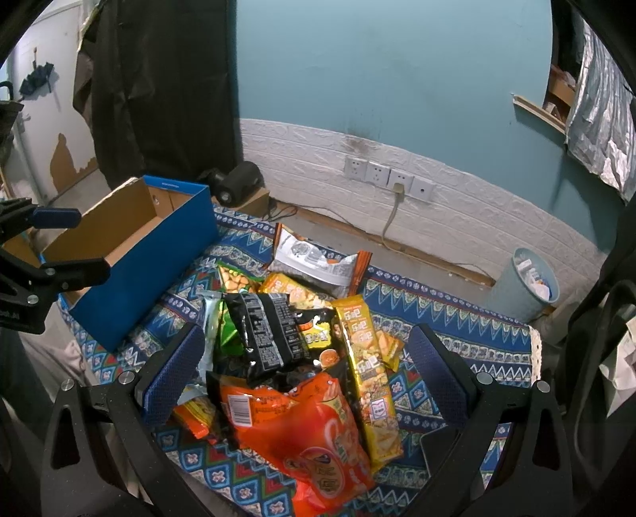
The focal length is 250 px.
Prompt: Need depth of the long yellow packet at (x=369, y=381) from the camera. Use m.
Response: roughly 0.248 meters

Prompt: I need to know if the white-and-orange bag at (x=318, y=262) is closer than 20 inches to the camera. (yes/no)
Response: yes

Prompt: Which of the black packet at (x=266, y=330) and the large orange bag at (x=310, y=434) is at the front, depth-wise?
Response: the large orange bag

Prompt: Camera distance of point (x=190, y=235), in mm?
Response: roughly 384 millimeters

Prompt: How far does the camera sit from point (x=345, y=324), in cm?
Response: roughly 28.5 centimeters

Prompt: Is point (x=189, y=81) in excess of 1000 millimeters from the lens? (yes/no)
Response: no

